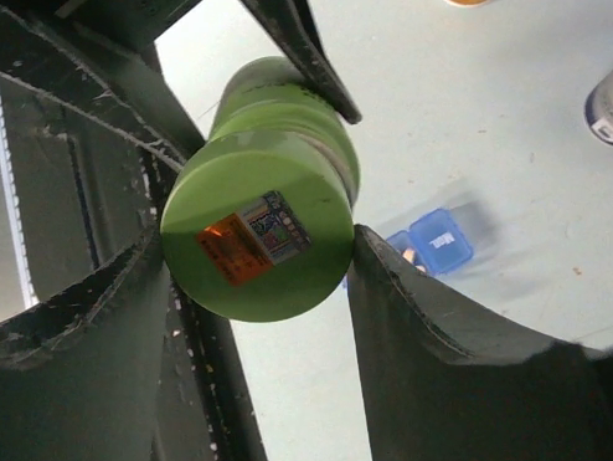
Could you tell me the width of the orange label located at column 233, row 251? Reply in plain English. My estimate is 18 mm.
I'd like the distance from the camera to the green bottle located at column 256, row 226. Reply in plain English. Estimated at 133 mm.
